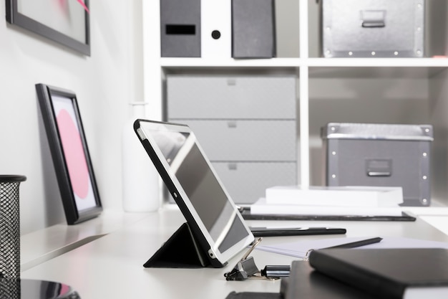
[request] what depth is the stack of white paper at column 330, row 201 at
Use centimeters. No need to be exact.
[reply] Somewhere near 150 centimeters.
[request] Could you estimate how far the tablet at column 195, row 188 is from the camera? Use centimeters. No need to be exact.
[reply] It's about 111 centimeters away.
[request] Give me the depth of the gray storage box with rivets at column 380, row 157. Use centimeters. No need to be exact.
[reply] I'd say 201 centimeters.
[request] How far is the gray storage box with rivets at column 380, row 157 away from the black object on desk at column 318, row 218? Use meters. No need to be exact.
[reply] Straight line: 0.61 meters.
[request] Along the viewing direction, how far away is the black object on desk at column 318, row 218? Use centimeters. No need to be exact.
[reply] That's 144 centimeters.
